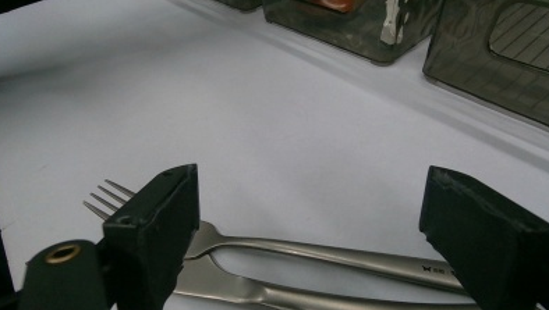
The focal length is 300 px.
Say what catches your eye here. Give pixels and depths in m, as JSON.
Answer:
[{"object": "steel fork", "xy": [312, 253], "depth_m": 0.137}, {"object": "knife", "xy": [298, 300], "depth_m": 0.121}]

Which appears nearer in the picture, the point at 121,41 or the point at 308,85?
the point at 308,85

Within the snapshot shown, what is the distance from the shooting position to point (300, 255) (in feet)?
0.45

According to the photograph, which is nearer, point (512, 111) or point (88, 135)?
point (512, 111)

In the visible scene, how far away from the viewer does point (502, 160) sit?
0.521ft

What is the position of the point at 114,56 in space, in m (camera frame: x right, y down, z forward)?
(-0.159, -0.099, 0.306)

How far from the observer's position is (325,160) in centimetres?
17.6

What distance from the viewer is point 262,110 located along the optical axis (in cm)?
21.4

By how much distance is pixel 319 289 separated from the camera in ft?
0.42

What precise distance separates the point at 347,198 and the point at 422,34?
6.47 inches

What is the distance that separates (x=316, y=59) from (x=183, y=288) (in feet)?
0.64

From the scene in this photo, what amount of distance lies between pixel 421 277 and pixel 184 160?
14.4 cm

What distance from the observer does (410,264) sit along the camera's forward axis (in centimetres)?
12.7

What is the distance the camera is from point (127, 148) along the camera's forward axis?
0.21 metres

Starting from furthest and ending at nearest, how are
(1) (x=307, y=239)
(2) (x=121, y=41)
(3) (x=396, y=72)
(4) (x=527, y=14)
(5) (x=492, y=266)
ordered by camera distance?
(2) (x=121, y=41) > (4) (x=527, y=14) > (3) (x=396, y=72) > (1) (x=307, y=239) > (5) (x=492, y=266)

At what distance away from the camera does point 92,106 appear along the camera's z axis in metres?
0.25

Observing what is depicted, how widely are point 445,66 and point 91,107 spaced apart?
10.48 inches

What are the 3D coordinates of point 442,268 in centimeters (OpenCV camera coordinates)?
(7.0, 4.8, 12.3)
